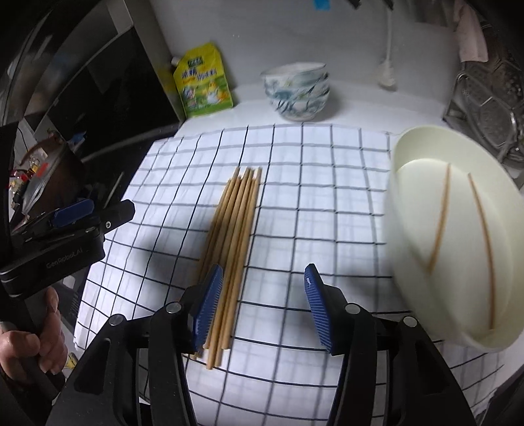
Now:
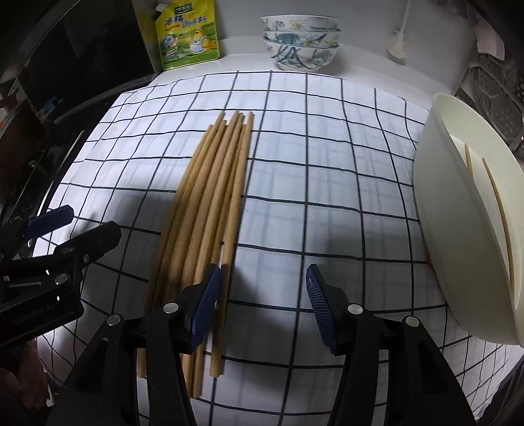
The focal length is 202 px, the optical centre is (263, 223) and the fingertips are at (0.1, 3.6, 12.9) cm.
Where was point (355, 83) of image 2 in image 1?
[342, 128]
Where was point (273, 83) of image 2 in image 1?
[275, 137]
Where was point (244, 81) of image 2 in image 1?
[253, 136]
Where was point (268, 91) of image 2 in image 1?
[272, 145]
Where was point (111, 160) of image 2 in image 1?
[155, 204]
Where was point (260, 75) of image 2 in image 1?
[265, 130]
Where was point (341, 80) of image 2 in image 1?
[331, 126]
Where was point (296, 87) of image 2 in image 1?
[294, 139]
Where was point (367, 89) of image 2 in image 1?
[353, 132]
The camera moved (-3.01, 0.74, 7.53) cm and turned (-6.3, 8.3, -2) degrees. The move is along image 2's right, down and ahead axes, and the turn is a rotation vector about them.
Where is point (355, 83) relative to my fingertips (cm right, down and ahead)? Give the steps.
In image 1: (342, 128)
Lens distortion: too large to triangulate
Estimated depth ≈ 19.7 cm
Right of the camera ≈ 12.1 cm
Down from the camera ≈ -18.3 cm
Offset = (right, down, depth) - fingertips = (12.1, -18.3, 19.7) - (0.1, 3.6, 12.9) = (12.0, -21.9, 6.8) cm
Is that point where the fingertips would close? no
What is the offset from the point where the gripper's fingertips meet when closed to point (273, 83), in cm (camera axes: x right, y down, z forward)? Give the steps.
In image 1: (275, 137)
Lens distortion: too large to triangulate
Estimated depth ≈ 21.2 cm
Right of the camera ≈ 1.3 cm
Down from the camera ≈ -17.9 cm
Offset = (right, down, depth) - fingertips = (1.3, -17.9, 21.2) - (0.1, 3.6, 12.9) = (1.2, -21.5, 8.3) cm
Is that point where the fingertips would close? no
